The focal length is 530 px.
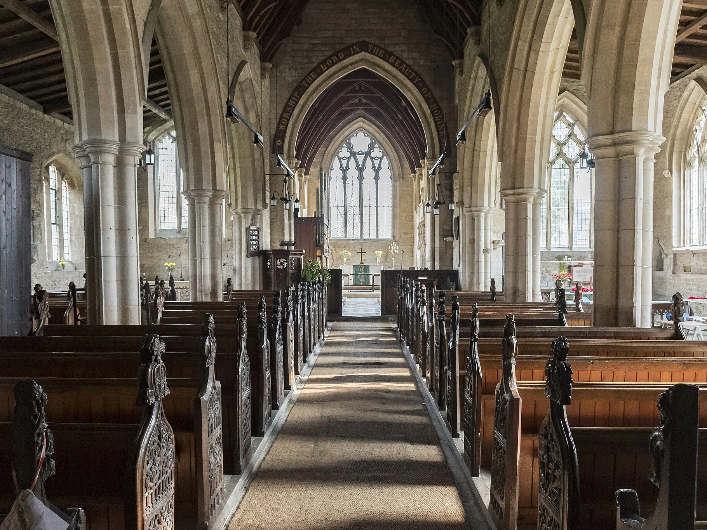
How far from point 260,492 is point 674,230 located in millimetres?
12215

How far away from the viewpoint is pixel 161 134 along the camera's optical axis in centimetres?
1608

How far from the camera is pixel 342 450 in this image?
11.9ft

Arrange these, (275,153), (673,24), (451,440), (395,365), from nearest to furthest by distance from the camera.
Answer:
1. (451,440)
2. (673,24)
3. (395,365)
4. (275,153)

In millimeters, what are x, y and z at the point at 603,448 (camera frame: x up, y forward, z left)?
(-653, 1892, -888)

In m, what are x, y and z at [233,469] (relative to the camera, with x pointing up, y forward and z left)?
(-1.21, 3.11, 0.71)

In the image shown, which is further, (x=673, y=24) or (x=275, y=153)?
(x=275, y=153)

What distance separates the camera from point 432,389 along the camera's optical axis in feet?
16.9

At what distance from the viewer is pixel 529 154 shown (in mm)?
8271

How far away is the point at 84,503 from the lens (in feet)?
6.54

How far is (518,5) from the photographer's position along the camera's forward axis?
7.79 metres

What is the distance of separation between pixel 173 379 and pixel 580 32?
502 cm

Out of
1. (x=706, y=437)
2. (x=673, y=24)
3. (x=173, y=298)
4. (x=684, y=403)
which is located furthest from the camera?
(x=173, y=298)

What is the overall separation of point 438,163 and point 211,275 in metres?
6.71

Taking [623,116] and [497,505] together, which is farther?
[623,116]

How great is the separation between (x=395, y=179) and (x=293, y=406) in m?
20.5

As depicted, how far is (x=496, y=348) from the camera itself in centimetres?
360

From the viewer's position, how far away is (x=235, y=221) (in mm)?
13003

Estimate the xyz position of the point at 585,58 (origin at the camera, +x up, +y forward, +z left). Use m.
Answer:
(1.99, 5.12, -2.23)

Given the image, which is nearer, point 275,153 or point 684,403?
point 684,403

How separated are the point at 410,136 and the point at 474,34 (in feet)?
31.7

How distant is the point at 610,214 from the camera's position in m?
5.10

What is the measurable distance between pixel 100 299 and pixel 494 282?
6.09m
